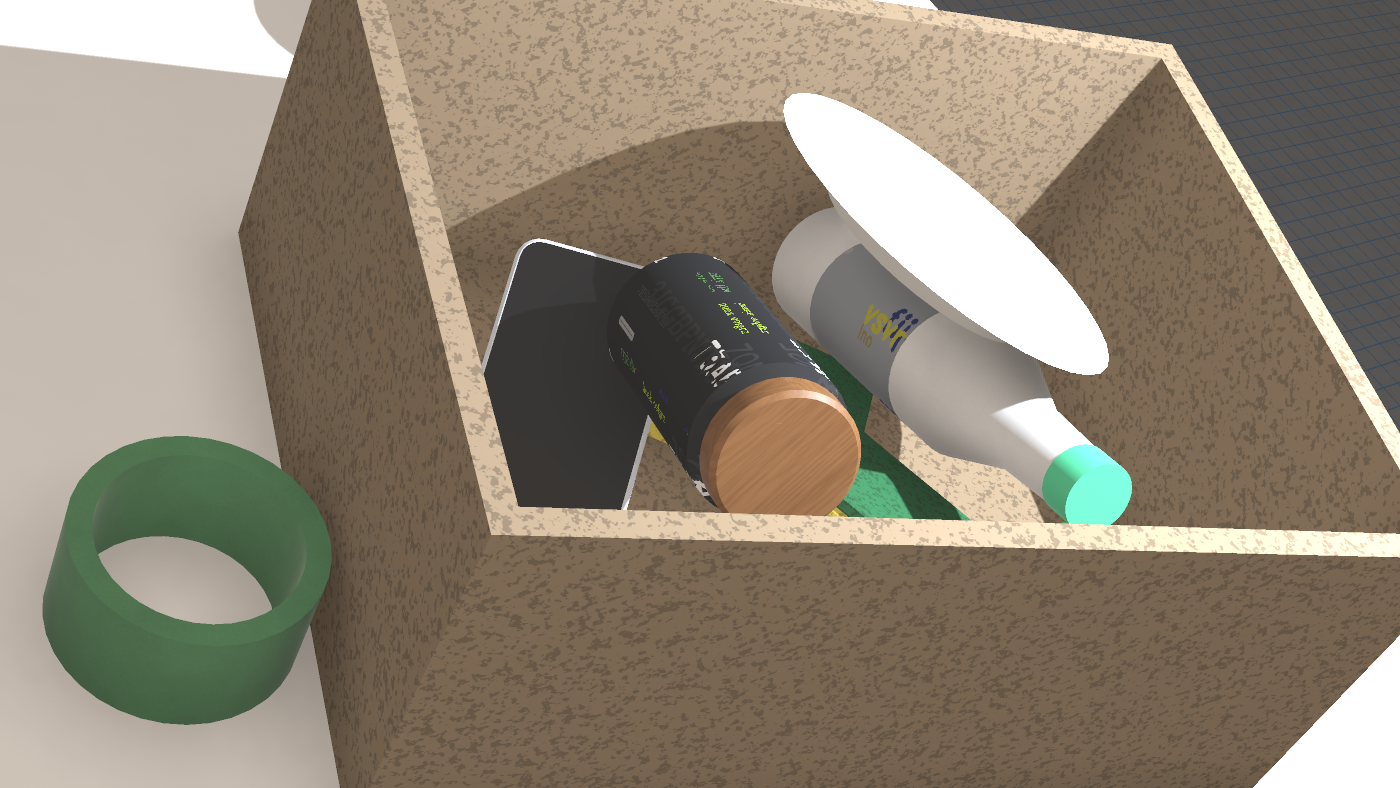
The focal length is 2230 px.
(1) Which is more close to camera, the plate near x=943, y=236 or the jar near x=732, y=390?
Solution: the jar
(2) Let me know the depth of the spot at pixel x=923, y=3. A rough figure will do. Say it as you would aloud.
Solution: one hundred thirty-one centimetres
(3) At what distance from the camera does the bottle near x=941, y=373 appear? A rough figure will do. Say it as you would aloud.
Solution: ninety-two centimetres
